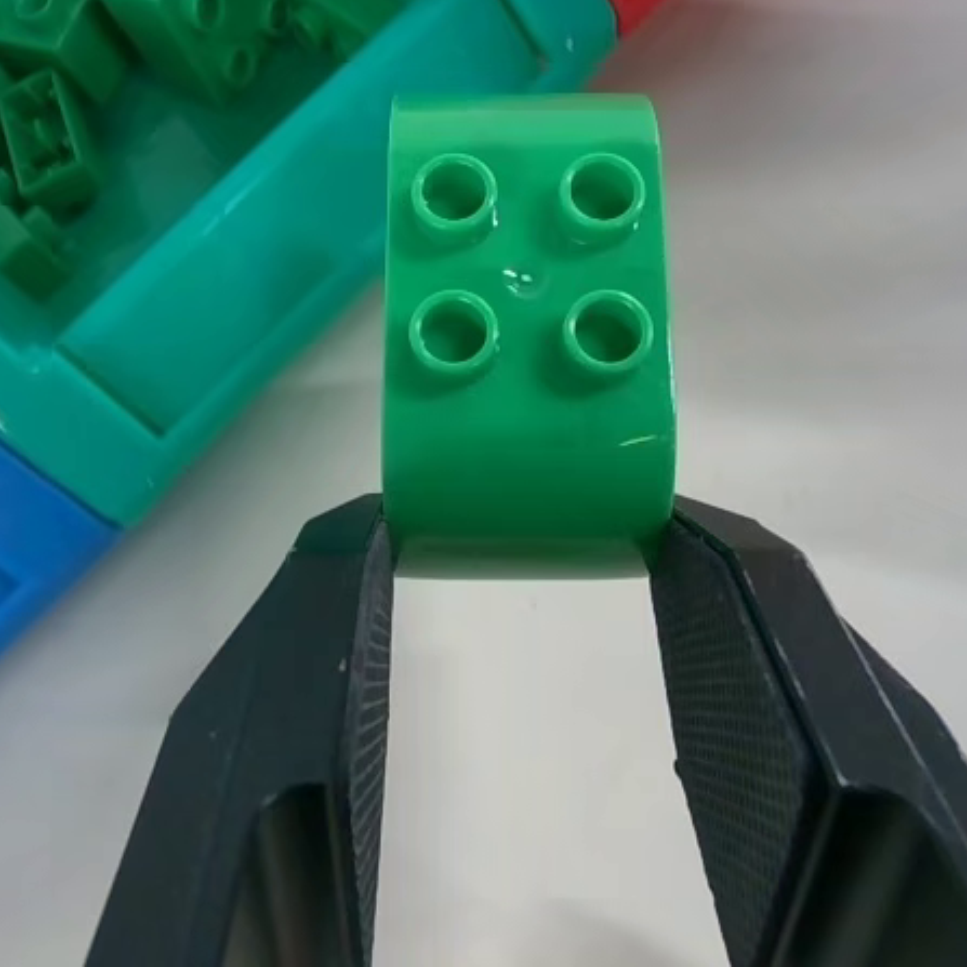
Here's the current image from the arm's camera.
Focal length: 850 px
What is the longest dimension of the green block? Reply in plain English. Tip to tip, the green block measures about 5.2 centimetres.
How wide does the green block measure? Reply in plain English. In reality, the green block is 2.9 centimetres wide.
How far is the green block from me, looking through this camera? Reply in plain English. The green block has a depth from the camera of 8.8 centimetres.
